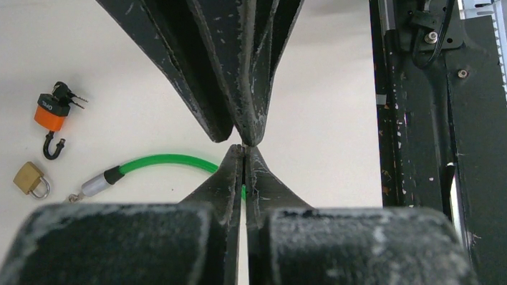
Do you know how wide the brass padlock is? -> Roughly 3.9 cm.
